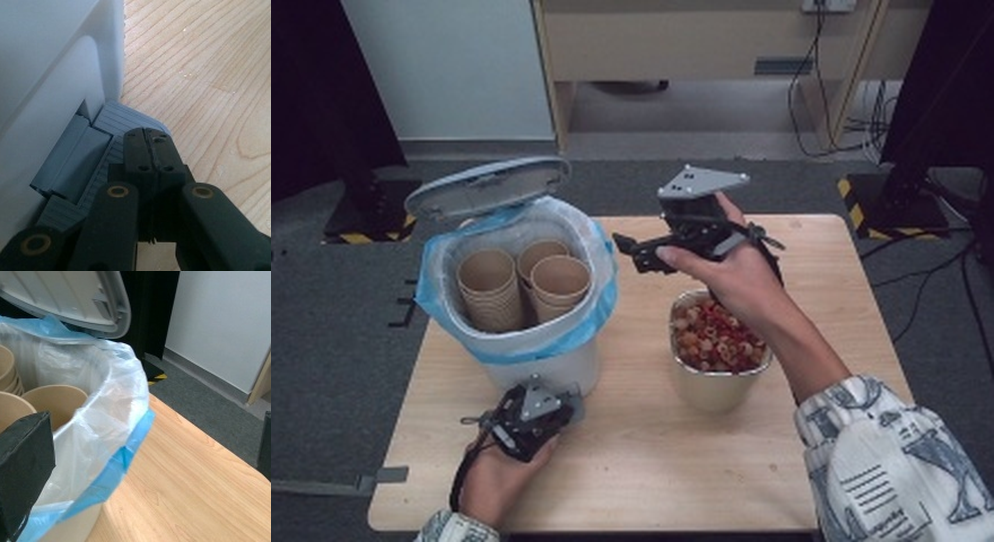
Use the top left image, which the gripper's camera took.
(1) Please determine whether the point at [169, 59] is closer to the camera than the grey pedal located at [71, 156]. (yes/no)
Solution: No.
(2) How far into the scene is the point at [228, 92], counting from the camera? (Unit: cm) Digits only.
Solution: 14.4
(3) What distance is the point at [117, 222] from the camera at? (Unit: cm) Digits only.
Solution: 5.9
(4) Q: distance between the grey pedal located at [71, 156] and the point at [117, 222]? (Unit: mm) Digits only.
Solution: 43
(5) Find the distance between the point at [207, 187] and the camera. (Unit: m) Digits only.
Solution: 0.075
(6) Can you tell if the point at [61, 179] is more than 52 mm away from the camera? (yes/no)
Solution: Yes.
